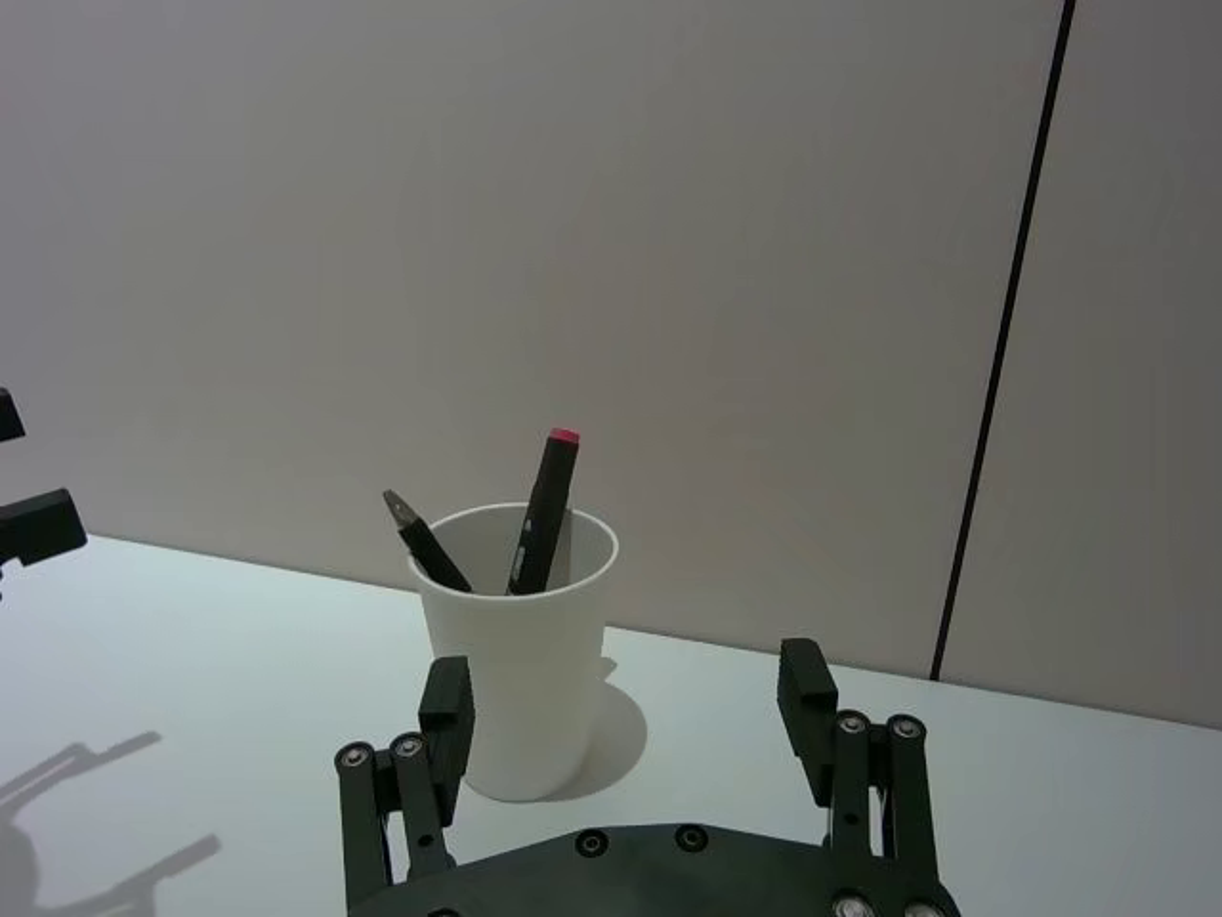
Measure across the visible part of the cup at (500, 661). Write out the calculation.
Real size ≈ 13.0 cm
Endpoints: (483, 793), (521, 503)
Size in pixels = √((521 − 483)² + (793 − 503)²) = 292 px
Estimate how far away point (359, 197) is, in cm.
40.8
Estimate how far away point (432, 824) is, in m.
0.125
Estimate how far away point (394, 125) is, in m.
0.387
